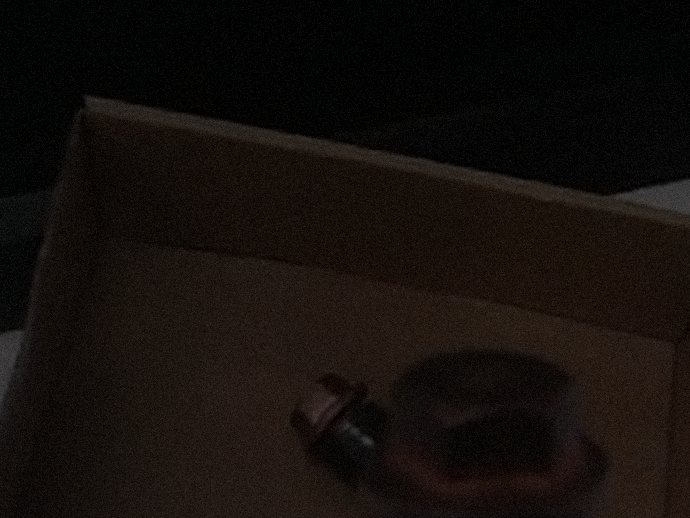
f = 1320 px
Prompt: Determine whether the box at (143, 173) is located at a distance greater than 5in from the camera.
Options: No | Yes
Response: Yes

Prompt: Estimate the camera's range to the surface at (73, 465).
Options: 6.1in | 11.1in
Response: 11.1in

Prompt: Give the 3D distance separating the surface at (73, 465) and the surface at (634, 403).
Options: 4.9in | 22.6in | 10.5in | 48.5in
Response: 4.9in

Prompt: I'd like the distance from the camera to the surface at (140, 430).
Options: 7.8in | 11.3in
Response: 11.3in

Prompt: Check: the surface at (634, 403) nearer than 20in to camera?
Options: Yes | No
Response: Yes

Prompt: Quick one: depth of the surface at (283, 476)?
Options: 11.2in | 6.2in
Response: 11.2in

